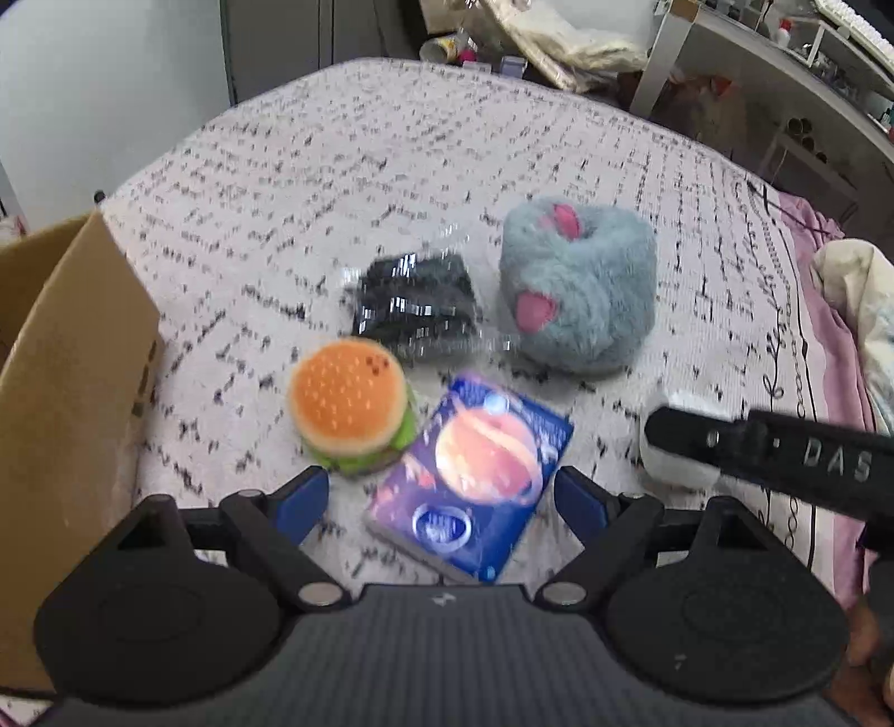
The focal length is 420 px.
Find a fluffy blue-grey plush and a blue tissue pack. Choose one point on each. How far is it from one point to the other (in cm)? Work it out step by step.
Fluffy blue-grey plush: pixel (575, 266), depth ~ 15.4 cm
Blue tissue pack: pixel (464, 490), depth ~ 13.5 cm
Difference across the image ~ 9.3 cm
Depth difference = 15.4 - 13.5 = 1.9 cm
Distance = sqrt(difference across the image**2 + depth difference**2) = sqrt(9.3**2 + 1.9**2) = 9.5 cm
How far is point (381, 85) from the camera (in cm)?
43.9
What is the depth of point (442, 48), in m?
0.62
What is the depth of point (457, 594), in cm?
6.0
